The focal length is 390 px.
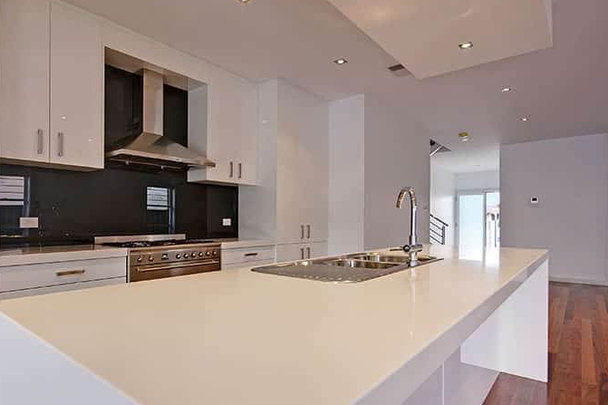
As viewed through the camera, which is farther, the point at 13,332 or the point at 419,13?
the point at 419,13

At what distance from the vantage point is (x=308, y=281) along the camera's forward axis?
1.29 meters

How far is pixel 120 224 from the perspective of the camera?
2949mm

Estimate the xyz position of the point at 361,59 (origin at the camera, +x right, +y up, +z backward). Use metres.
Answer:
(0.47, 1.20, -3.34)

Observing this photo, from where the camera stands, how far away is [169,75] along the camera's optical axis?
3144mm

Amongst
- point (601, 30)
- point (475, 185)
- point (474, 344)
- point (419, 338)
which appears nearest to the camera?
point (419, 338)

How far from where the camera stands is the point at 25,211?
95.6 inches

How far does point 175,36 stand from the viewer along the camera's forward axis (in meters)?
2.85

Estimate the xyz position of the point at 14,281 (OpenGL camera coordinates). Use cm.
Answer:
(-152, -42, -191)

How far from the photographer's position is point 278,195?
366cm

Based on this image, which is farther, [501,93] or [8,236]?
[501,93]

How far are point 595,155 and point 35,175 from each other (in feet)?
24.9

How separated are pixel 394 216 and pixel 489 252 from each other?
2468 millimetres

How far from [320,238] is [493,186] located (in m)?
8.45

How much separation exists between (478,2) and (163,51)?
2179 millimetres

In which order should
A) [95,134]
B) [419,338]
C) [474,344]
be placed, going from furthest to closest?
[95,134], [474,344], [419,338]

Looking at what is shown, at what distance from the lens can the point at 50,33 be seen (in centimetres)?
232

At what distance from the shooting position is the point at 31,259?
1.96 metres

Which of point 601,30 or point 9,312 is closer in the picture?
point 9,312

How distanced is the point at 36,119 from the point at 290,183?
2191mm

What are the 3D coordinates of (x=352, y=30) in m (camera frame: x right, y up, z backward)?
(0.34, 1.22, -2.84)

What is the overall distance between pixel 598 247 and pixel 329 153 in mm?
5000

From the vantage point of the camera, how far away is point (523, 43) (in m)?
2.51
